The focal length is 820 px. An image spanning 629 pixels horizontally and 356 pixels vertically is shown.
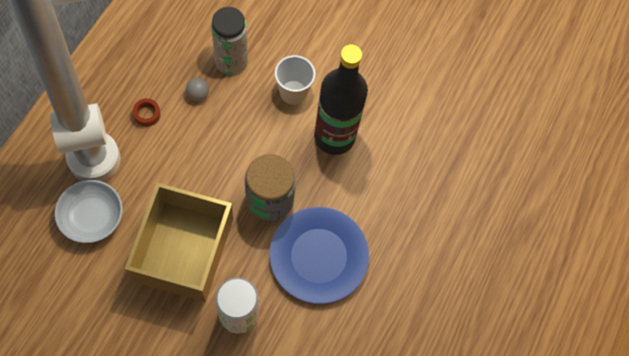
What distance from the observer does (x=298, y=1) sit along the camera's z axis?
5.196ft

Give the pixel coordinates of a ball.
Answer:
(197, 89)

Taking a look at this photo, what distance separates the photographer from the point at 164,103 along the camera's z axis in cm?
149.2

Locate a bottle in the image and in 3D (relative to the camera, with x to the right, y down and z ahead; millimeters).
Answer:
(341, 104), at (42, -116, 1293)

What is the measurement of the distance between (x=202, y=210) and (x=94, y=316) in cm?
24.5

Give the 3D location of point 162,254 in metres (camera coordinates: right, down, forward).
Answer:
(-0.255, 0.128, 1.391)

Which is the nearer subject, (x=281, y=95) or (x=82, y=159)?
(x=82, y=159)

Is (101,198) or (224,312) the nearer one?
(224,312)

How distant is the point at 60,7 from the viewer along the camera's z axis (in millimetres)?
1729

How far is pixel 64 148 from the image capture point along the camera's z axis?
4.255 ft

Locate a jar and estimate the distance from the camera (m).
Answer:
(230, 40), 1.400 m

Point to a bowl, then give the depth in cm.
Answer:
(89,211), 140.9 cm

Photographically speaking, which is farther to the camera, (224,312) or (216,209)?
(216,209)

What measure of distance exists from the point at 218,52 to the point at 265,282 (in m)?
0.410

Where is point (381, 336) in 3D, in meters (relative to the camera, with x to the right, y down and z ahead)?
(0.110, 0.264, 1.366)

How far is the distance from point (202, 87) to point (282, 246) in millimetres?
319

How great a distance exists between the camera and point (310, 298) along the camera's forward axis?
136.7 cm

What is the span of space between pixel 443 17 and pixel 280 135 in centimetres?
40.4

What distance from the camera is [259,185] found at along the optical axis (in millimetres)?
1324

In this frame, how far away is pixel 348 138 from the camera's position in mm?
1414

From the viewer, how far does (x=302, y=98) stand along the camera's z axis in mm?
1490
